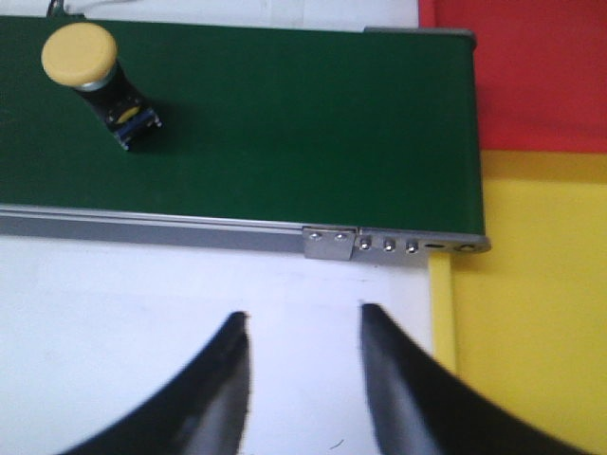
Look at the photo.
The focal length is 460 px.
How far left/right must the TCP travel to sit in line with the yellow button at (81,51)? (Unit: centimetres) Answer in a sentence.
=> The lateral move that lines the hand up with the yellow button at (81,51) is 11.1 centimetres left.
Still short of the yellow button at (81,51) after the jaws advance 30 centimetres straight ahead? Reply YES or NO.
=> NO.
For the tool to point directly at the yellow button at (81,51), does it move up or down in the camera picture? Answer in a sentence.
=> In the gripper's camera frame, the direction toward the yellow button at (81,51) is up.
